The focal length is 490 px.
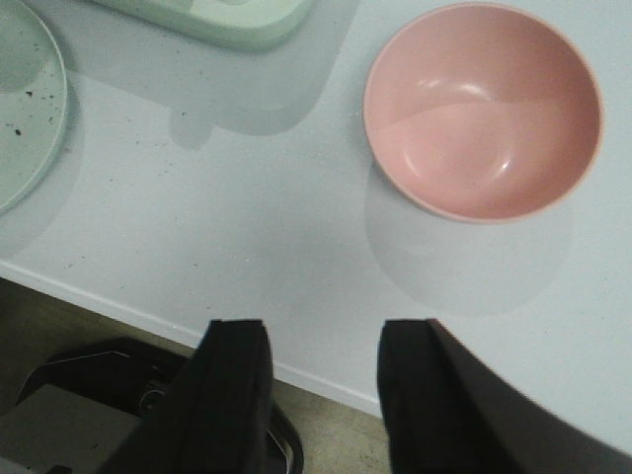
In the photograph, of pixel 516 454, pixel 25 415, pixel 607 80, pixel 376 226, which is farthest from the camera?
pixel 25 415

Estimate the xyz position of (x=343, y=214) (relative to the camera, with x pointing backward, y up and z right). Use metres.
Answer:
(-0.328, 0.007, 0.020)

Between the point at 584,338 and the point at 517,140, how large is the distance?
0.434ft

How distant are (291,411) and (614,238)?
897 millimetres

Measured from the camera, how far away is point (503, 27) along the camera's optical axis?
290mm

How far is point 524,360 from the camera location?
0.31m

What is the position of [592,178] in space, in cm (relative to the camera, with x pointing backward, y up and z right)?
(-33.3, 3.2, 19.0)

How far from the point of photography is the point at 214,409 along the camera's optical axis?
8.8 centimetres

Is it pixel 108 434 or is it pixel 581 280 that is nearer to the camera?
pixel 581 280

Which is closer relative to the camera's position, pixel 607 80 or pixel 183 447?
pixel 183 447

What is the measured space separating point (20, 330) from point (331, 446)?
75.8 centimetres

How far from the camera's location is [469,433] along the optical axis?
0.08 metres

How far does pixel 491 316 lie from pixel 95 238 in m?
0.26

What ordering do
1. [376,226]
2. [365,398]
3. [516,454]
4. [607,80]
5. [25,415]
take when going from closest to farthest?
[516,454], [365,398], [376,226], [607,80], [25,415]

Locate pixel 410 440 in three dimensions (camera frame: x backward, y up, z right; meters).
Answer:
(-0.079, -0.035, 0.016)

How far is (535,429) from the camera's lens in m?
0.07

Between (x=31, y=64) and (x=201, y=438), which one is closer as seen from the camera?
(x=201, y=438)

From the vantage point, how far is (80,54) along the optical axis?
35.0 cm

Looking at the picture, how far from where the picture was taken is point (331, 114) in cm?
34.3

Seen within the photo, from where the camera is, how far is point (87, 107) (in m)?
0.34

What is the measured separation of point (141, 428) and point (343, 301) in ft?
0.78

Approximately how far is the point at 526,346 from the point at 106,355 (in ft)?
2.98

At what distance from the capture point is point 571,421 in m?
0.30
